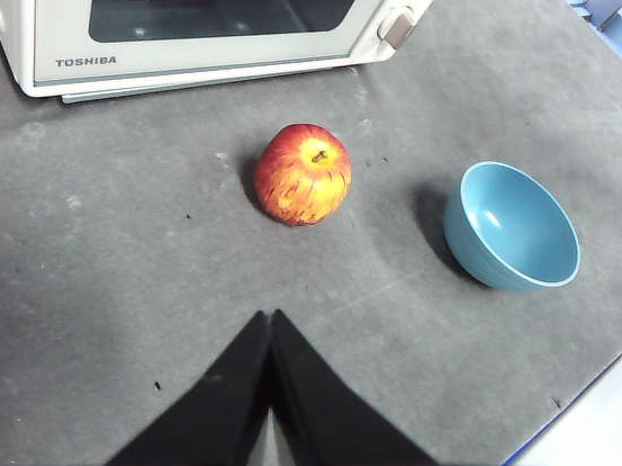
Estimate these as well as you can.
The apple - right of the hand or not?
[A] Yes
[B] No
A

What is the projected distance from the fingertips to the apple along the approach direction?
[A] 0.355 metres
[B] 0.247 metres
[C] 0.120 metres
[D] 0.172 metres
B

Lateral offset direction of the bowl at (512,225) relative to the TCP: left or right?
[A] right
[B] left
A

what depth is the bowl at
[A] 0.490 metres
[B] 0.299 metres
[C] 1.316 metres
[D] 0.803 metres
A

